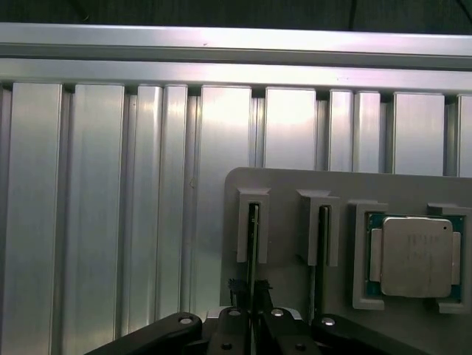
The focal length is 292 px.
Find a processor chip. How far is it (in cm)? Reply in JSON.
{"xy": [417, 255], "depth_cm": 15.4}
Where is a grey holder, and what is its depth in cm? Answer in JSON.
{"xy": [288, 182], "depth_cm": 17.1}
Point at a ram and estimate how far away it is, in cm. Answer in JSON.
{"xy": [252, 236], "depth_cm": 14.8}
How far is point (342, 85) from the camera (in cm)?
17.8
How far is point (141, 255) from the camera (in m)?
0.179
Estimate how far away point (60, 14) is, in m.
1.041
